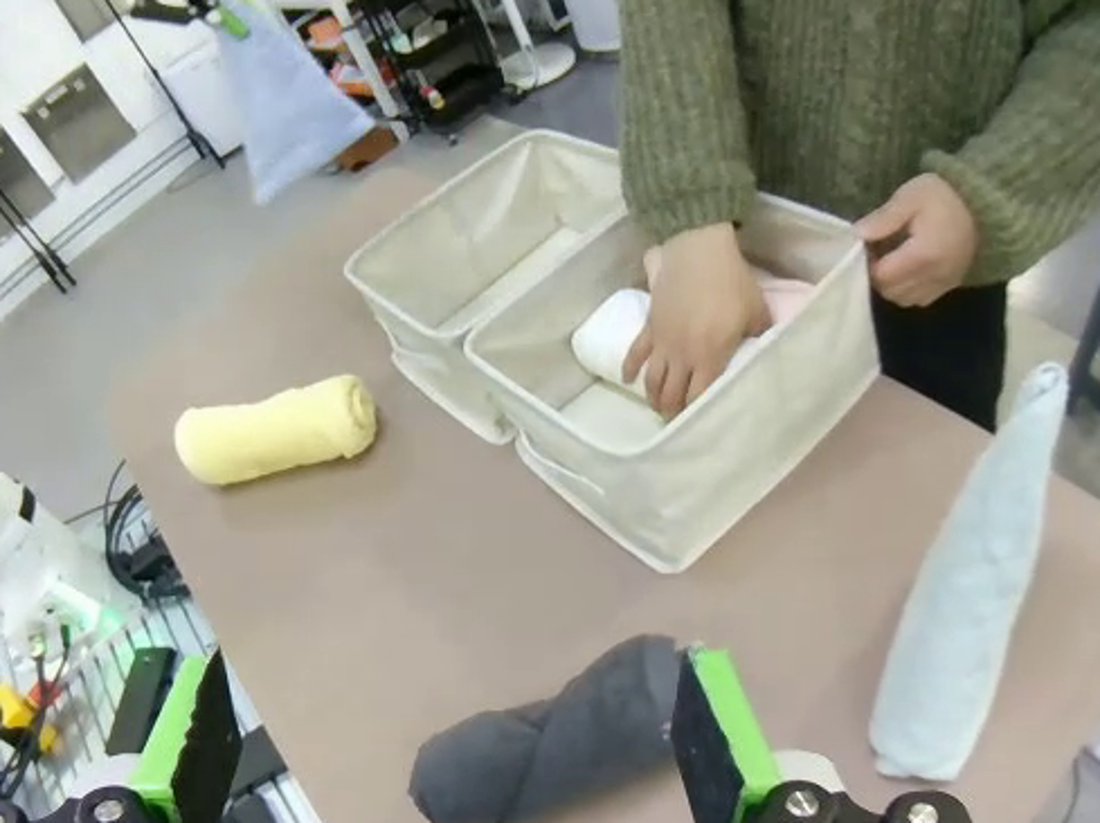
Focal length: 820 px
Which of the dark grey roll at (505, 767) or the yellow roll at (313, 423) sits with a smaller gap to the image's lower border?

the dark grey roll

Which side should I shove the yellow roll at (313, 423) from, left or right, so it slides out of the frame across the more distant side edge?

left

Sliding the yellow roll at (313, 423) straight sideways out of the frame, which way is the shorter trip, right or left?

left

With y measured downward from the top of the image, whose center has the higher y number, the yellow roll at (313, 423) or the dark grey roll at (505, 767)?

the dark grey roll

